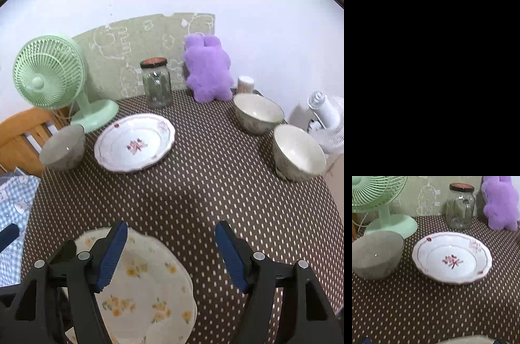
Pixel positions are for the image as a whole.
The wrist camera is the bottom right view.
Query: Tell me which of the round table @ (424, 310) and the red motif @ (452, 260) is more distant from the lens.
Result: the red motif
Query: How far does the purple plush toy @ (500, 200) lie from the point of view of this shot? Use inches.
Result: 17.5 in
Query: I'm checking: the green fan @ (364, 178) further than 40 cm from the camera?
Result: no
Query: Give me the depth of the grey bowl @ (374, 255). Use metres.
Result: 0.324 m
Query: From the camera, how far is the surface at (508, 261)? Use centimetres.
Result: 37.2 cm
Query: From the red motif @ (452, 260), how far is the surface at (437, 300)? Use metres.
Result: 0.110 m
